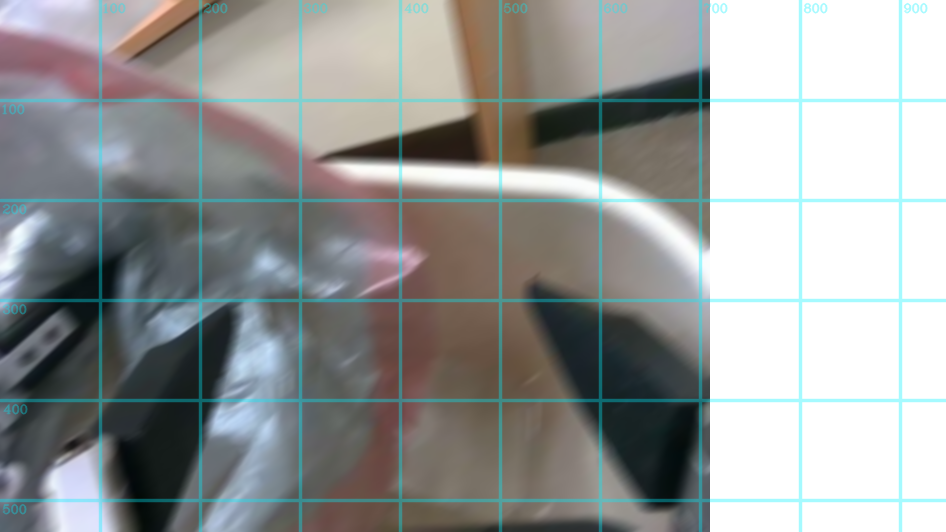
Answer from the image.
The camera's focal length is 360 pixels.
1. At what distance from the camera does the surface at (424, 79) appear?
31.6 cm
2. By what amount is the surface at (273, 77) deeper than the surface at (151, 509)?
28.7 cm
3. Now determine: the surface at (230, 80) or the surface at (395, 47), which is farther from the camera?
the surface at (230, 80)
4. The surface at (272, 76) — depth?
36.2 cm
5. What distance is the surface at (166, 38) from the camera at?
36.6 cm
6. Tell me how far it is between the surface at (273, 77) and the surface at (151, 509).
34.1 cm
